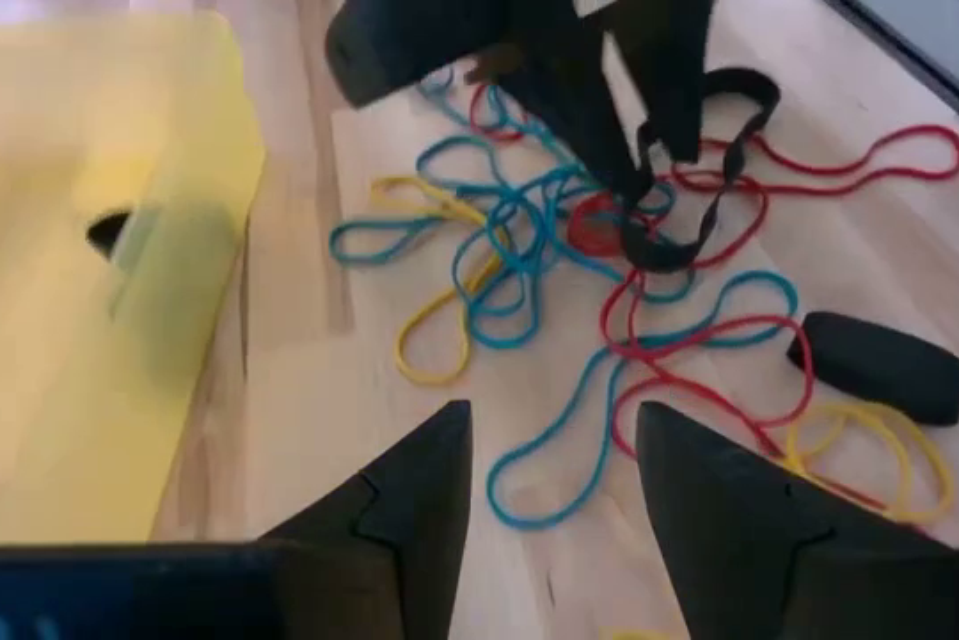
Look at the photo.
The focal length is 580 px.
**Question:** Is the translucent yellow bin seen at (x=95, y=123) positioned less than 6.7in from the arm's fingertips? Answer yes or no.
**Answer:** no

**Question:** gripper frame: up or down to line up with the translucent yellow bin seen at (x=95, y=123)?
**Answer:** up

